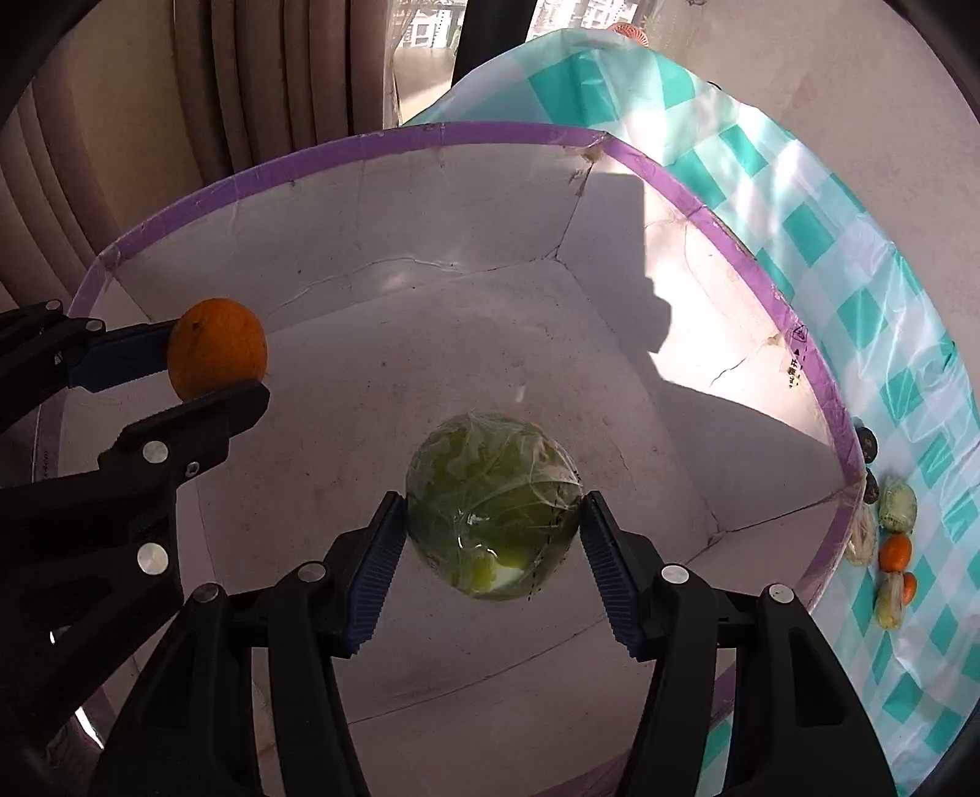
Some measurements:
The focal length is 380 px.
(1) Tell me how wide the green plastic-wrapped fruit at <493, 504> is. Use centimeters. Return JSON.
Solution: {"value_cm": 5.3}
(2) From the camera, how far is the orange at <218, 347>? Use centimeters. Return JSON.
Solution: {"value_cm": 8.8}
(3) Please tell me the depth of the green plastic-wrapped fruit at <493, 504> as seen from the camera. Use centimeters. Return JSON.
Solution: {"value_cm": 9.5}
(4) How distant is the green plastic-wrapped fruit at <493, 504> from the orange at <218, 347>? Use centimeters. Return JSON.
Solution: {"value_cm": 9.2}
